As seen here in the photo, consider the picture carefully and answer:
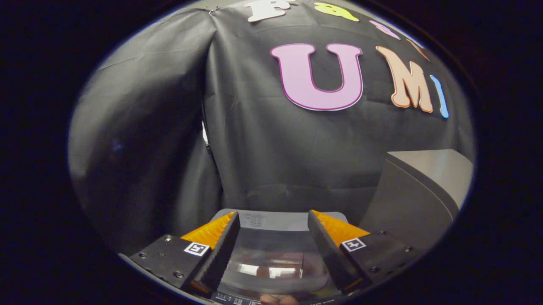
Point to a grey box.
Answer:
(420, 191)

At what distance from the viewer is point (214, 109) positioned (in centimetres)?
37.6

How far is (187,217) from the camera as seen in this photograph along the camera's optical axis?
0.358 metres

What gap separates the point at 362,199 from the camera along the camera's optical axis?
1.505 ft

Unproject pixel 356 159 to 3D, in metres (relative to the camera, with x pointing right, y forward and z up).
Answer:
(0.288, 0.426, -0.004)

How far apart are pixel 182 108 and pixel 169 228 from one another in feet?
1.444

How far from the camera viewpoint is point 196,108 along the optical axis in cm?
36.6

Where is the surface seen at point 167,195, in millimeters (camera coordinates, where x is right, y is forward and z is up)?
(-317, 306, -127)

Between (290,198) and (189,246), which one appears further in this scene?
(290,198)

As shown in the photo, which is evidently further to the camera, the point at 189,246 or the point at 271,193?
the point at 271,193

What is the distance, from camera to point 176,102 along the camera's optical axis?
28.5cm

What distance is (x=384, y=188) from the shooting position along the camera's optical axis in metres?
0.201

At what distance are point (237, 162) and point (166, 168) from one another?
242 millimetres

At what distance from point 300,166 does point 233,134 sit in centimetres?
26.0

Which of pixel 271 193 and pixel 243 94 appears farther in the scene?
pixel 271 193

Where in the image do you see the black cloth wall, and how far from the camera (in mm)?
(263, 148), 472 mm

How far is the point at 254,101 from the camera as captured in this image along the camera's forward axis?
42.4 cm

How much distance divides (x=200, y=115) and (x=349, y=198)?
2.123ft

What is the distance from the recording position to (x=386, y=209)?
183mm
